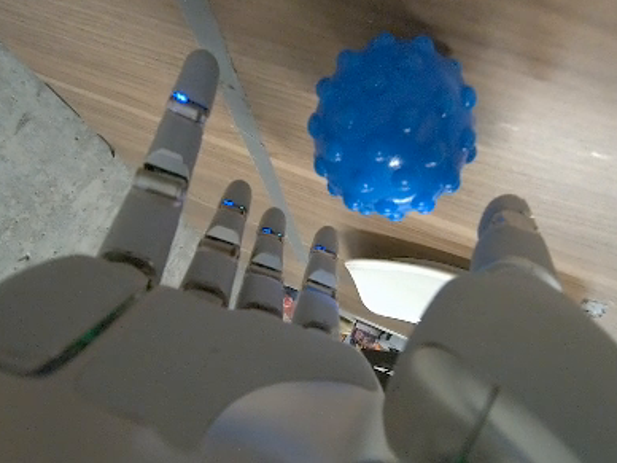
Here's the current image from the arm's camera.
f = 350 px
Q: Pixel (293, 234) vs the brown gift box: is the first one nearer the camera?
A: I can't answer that: there isn't a brown gift box in the photo.
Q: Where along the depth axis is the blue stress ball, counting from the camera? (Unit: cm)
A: I'd say 11 centimetres.
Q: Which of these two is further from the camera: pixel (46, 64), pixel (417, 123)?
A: pixel (46, 64)
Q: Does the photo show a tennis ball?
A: No
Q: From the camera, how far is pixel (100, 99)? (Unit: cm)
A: 31 centimetres from the camera.
